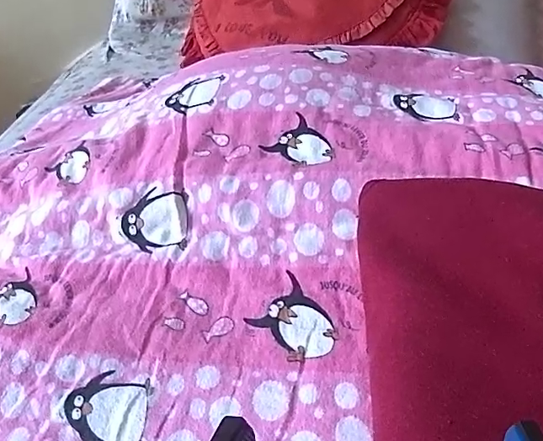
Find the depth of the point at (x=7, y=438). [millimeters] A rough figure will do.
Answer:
241
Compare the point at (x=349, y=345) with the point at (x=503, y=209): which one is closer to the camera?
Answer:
point at (x=503, y=209)
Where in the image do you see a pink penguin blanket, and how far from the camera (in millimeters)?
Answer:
(x=115, y=296), 318 millimeters
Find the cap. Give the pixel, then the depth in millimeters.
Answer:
no cap visible
